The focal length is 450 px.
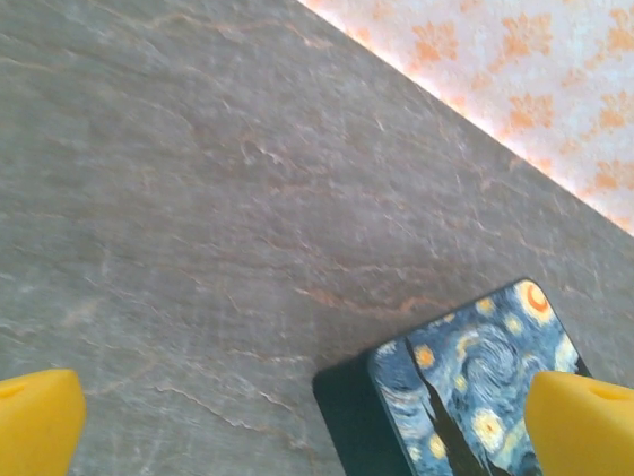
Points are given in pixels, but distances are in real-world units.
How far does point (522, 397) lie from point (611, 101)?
0.384 metres

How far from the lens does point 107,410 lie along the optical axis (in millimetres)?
242

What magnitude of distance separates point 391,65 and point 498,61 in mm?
119

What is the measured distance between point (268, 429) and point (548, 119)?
47.6 cm

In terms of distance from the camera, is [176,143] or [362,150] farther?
[362,150]

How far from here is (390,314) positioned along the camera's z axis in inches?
14.11

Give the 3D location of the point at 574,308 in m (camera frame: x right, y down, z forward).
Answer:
(0.266, 0.072, 0.470)

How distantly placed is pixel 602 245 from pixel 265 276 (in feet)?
1.460

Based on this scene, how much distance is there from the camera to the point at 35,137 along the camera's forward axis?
0.944ft

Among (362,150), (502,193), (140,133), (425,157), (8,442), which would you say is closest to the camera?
(8,442)

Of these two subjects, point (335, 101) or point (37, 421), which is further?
point (335, 101)

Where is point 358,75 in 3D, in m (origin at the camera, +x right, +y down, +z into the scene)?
(0.045, -0.175, 0.476)

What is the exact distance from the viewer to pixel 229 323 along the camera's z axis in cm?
29.5

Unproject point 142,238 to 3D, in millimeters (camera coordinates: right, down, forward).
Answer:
(-117, 0, 293)

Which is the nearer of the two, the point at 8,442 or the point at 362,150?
the point at 8,442

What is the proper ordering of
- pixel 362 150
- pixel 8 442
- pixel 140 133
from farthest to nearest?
pixel 362 150
pixel 140 133
pixel 8 442

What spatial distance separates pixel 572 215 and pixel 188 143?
46.0 centimetres

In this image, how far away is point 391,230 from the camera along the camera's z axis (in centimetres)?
39.9

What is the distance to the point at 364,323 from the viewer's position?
343 millimetres

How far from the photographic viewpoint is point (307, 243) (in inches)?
13.86

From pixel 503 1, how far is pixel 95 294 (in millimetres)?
467

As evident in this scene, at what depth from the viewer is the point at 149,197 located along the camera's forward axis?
307 millimetres

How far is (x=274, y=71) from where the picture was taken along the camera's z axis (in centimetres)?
42.0
